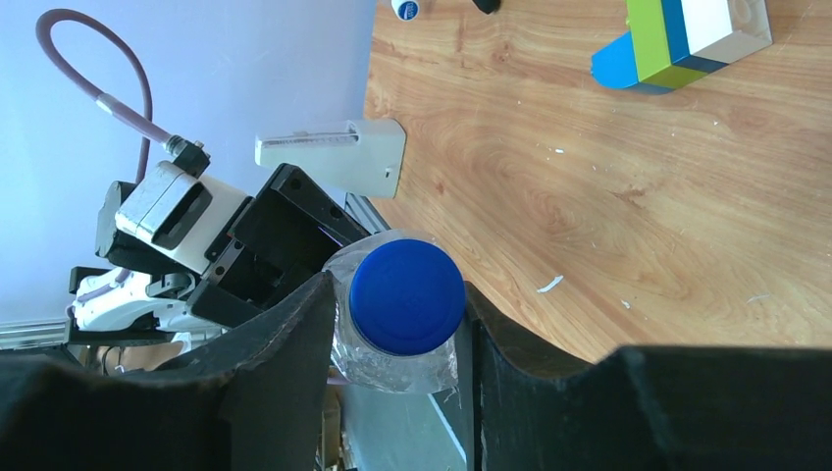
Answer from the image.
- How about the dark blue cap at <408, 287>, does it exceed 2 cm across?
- yep
